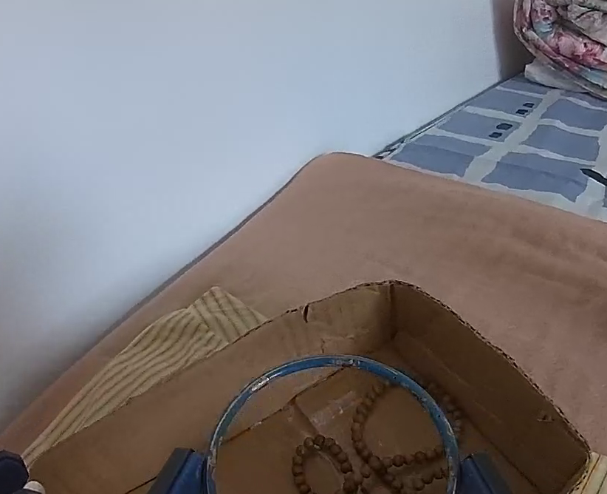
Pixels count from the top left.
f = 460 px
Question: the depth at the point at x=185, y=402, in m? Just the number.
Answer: 0.244

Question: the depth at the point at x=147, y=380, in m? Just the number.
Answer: 0.319

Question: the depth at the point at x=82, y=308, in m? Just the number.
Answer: 0.381

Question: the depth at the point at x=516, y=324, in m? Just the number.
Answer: 0.315

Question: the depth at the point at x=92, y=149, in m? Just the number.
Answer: 0.355

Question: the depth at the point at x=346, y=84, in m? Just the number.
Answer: 0.579

